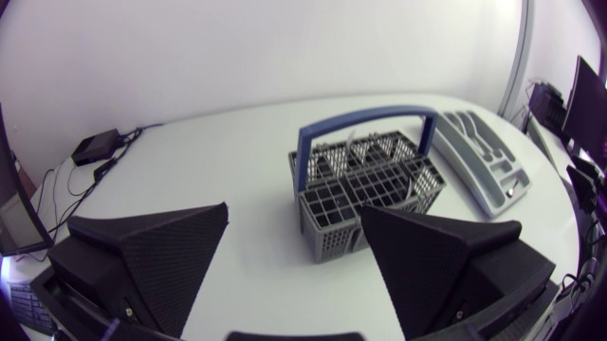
Q: depth from camera for the surface at (286, 312)
Measure in cm.
A: The distance from the camera to the surface at (286, 312) is 25.5cm.
Q: depth from camera for the surface at (387, 128)
Measure in cm.
A: The distance from the camera to the surface at (387, 128) is 58.2cm.
Q: depth from camera for the surface at (143, 160)
Measure in cm.
A: The distance from the camera to the surface at (143, 160) is 53.5cm.
